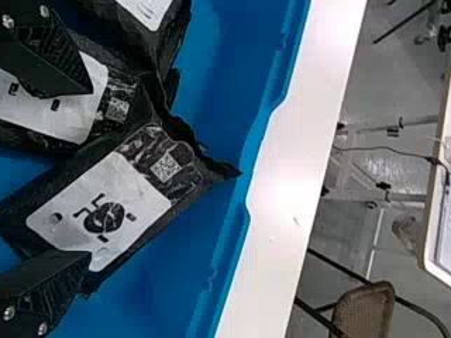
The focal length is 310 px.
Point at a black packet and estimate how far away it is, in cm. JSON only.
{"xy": [102, 203], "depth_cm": 17.1}
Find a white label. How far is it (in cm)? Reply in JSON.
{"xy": [93, 220], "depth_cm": 17.2}
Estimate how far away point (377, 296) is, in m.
1.178
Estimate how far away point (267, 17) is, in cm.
25.1
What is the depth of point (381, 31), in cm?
208.9
